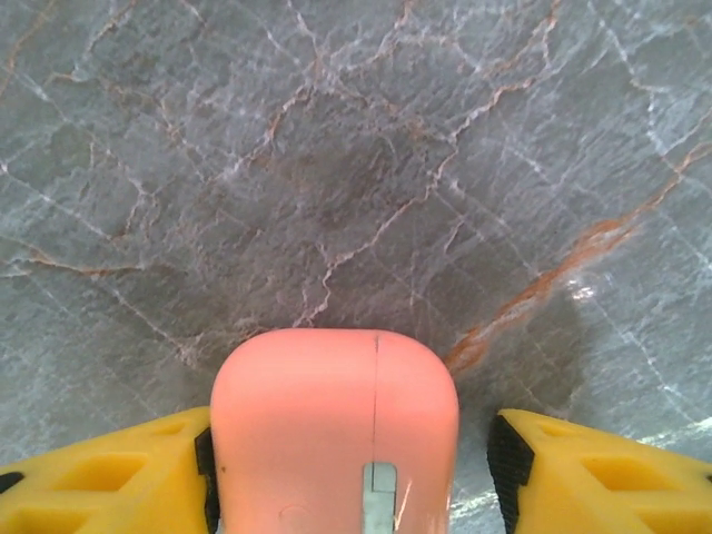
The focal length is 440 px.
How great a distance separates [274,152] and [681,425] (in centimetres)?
9.8

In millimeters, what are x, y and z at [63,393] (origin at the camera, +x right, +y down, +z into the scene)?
(-66, 29, 96)

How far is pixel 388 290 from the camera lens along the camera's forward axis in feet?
0.275

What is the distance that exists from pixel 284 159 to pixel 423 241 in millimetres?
29

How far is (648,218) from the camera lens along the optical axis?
7.7 cm

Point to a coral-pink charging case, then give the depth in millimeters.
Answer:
(335, 406), 72 millimeters

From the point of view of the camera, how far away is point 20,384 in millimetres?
95

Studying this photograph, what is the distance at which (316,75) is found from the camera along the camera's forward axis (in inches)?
2.88

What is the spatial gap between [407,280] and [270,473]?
4.2 cm

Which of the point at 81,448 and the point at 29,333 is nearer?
the point at 81,448

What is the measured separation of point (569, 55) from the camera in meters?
0.070

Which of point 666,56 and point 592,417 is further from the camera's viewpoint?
point 592,417

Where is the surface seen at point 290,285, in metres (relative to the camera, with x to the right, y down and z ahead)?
(-0.014, 0.004, 0.085)

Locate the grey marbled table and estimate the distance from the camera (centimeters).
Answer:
(335, 167), 7.8 centimeters

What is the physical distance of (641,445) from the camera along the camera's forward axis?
0.234 feet

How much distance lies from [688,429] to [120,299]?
12.0cm

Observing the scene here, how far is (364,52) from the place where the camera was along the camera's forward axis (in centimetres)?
7.2

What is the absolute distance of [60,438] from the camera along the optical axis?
0.326ft
